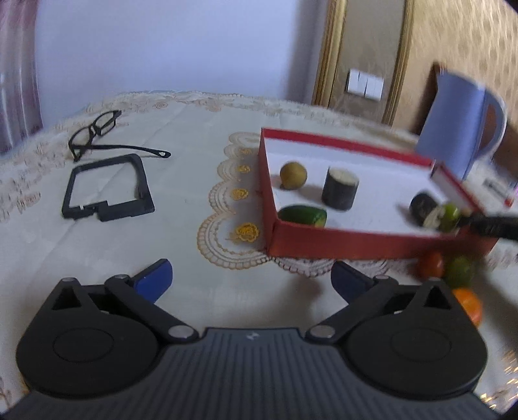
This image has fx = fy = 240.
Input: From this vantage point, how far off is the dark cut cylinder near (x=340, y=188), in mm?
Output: I'd estimate 209 millimeters.
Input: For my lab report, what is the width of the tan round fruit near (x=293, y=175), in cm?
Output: 2.8 centimeters, roughly.
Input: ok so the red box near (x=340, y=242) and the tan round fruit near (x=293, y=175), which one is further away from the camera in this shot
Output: The tan round fruit.
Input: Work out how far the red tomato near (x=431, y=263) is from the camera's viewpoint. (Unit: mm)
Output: About 154 millimeters from the camera.
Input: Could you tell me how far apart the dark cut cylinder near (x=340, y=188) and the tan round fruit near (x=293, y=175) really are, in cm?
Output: About 4.7 centimeters, straight-line.
